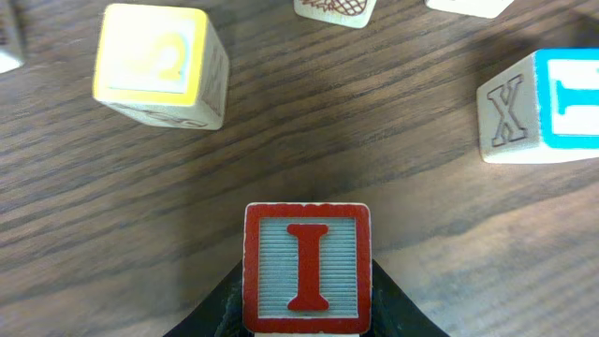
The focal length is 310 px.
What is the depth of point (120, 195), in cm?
11.1
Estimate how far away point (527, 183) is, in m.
0.11
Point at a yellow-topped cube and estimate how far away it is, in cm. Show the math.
Position in the image: (161, 78)
Opposite edges: (96, 60), (227, 71)
Apparent size = √((227 - 96)² + (71 - 60)²) = 131 px
Real size ≈ 3.9 cm
Distance from the camera = focal length × real size / apparent size = 310 × 3.9 / 131 = 9.2 cm
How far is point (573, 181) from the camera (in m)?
0.11
